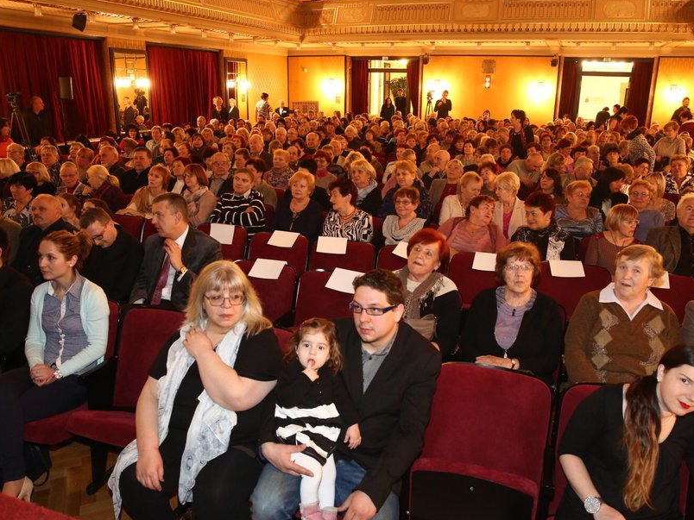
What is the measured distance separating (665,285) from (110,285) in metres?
3.57

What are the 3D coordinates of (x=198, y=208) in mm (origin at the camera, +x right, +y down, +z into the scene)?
(-1519, -529, 5415)

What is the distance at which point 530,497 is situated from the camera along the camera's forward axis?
73.2 inches

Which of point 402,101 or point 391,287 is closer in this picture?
point 391,287

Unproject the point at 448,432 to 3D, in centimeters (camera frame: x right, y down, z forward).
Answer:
(43, 74, 222)

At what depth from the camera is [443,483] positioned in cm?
197

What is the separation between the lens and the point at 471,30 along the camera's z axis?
13.4 metres

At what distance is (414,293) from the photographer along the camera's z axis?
2.87 metres

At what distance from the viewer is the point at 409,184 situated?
18.0 ft

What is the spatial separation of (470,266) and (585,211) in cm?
149

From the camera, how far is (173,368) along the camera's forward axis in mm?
2179

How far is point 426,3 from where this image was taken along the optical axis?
13772mm

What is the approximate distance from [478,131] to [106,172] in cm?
858

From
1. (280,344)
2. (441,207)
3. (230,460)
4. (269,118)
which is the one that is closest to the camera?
(230,460)

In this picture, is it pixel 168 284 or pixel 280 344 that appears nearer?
pixel 280 344

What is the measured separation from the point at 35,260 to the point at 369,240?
2582mm

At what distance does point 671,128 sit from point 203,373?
9269 millimetres

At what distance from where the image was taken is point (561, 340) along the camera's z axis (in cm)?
271

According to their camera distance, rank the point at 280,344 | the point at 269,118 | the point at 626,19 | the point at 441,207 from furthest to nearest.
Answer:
the point at 269,118 > the point at 626,19 > the point at 441,207 > the point at 280,344

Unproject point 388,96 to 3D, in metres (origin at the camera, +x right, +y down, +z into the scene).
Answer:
(1.52, -6.03, 19.24)

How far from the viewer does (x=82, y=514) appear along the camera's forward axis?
103 inches

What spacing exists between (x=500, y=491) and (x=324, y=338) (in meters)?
0.85

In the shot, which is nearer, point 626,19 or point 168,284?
point 168,284
